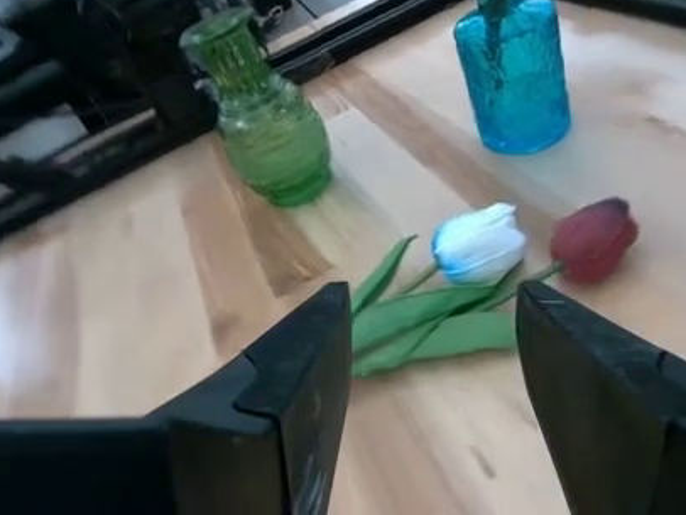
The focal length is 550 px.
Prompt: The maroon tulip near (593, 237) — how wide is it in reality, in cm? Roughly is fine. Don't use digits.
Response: Four centimetres.

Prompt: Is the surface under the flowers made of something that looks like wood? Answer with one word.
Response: Yes

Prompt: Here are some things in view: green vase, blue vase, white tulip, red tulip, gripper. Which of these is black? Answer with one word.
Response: Gripper

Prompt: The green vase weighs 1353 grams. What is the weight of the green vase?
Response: The green vase weighs 1353 grams.

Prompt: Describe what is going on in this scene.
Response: A black gripper is held over a light wooden surface where two tulips, one white with blue tinges and one dark red, are lying with their green leaves. Behind them stand a green glass vase and a blue glass vase with a stem in it. Some dark equipment is at the upper left.

